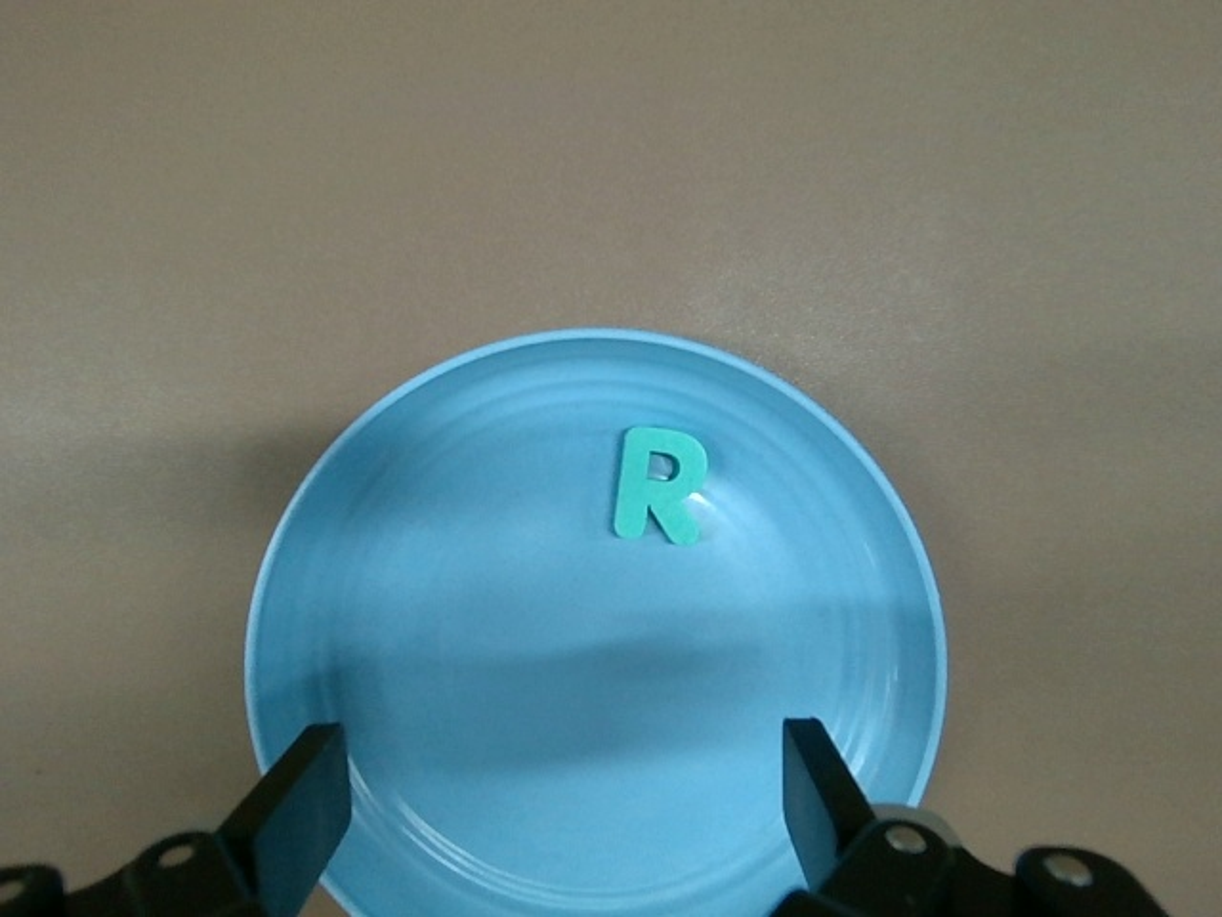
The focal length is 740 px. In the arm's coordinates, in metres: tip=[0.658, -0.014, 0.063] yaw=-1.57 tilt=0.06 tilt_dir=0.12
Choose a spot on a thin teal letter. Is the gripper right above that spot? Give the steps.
Thin teal letter: at (642, 495)
Spot straight below the gripper: (579, 644)
Offset right in the picture ≈ 0.019 m
Offset up in the picture ≈ 0.046 m
Picture right, in the arm's axes = (cos(yaw), sin(yaw)) = (cos(-1.57), sin(-1.57)) = (0.001, -1.000)
Picture up, in the arm's axes = (-sin(yaw), cos(yaw)) = (1.000, 0.001)
Move = offset right * picture right + offset up * picture up = 0.019 * (0.001, -1.000) + 0.046 * (1.000, 0.001) = (0.046, -0.019) m
Goal = tip + move = (0.658, -0.014) + (0.046, -0.019) = (0.704, -0.033) m
Length of the move = sqrt(0.046^2 + (-0.019)^2) = 0.050 m
Lined up (within 0.02 m)? 0.050 >= 0.02, so no
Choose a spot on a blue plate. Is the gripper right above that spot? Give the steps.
Blue plate: at (562, 682)
Spot straight below the gripper: (579, 644)
Offset right in the picture ≈ -0.006 m
Offset up in the picture ≈ -0.012 m
Picture right, in the arm's axes = (cos(yaw), sin(yaw)) = (cos(-1.57), sin(-1.57)) = (0.001, -1.000)
Picture up, in the arm's axes = (-sin(yaw), cos(yaw)) = (1.000, 0.001)
Move = offset right * picture right + offset up * picture up = -0.006 * (0.001, -1.000) + (-0.012) * (1.000, 0.001) = (-0.012, 0.006) m
Goal = tip + move = (0.658, -0.014) + (-0.012, 0.006) = (0.646, -0.008) m
Length of the move = sqrt((-0.012)^2 + 0.006^2) = 0.013 m
Lined up (within 0.02 m)? 0.013 < 0.02, so yes
